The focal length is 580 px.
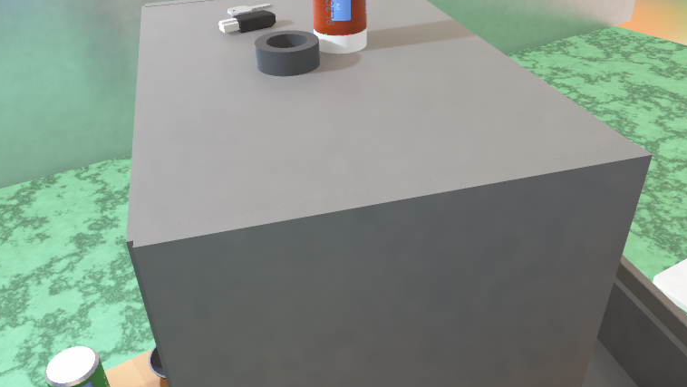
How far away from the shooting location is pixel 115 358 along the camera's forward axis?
6.915 feet

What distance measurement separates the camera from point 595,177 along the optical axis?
32.6 cm

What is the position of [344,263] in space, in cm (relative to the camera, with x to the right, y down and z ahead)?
(0.1, 3.7, 31.1)

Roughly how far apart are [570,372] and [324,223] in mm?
246

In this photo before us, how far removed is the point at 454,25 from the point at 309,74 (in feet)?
0.540

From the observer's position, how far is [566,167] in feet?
1.049

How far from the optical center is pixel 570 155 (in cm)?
33.1

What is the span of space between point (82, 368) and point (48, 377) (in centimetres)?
4.0

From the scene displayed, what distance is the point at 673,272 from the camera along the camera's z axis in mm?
1745

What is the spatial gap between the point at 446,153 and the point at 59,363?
633 mm

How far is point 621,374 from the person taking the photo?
2.232 ft

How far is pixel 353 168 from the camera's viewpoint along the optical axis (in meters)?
0.325

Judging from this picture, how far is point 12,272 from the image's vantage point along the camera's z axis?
2514 millimetres

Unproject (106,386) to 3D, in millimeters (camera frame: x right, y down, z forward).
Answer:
(-313, 255, 770)
